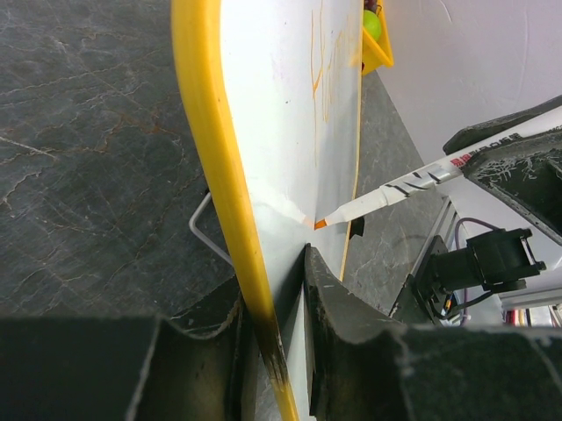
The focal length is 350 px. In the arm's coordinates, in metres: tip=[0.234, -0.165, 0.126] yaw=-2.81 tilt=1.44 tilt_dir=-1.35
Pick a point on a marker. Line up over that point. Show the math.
Marker: at (443, 170)
Where the gripper would land: (281, 256)
Error right in the image ~ 0.041 m
Error up in the image ~ 0.032 m
Image right, in the arm's axes = (cos(yaw), sin(yaw)) = (cos(-2.81), sin(-2.81)) = (-0.946, -0.326)
Image up, in the arm's axes = (-sin(yaw), cos(yaw)) = (0.326, -0.946)
Move = error right * image right + error up * image up = 0.041 * (-0.946, -0.326) + 0.032 * (0.326, -0.946) = (-0.028, -0.044) m
Target = tip + move = (0.234, -0.165) + (-0.028, -0.044) = (0.206, -0.209) m
Length of the move = sqrt((-0.028)**2 + (-0.044)**2) = 0.052 m
Lined up before the move (within 0.02 m)? 0.052 >= 0.02, so no
